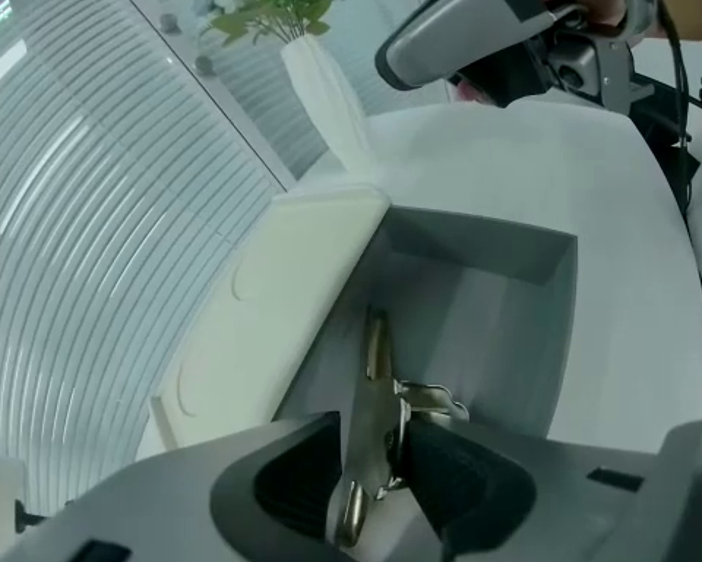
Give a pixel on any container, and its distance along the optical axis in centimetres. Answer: x=489, y=297, 14.6 centimeters
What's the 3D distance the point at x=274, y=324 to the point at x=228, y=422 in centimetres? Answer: About 6.9 centimeters, straight-line.
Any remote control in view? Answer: no
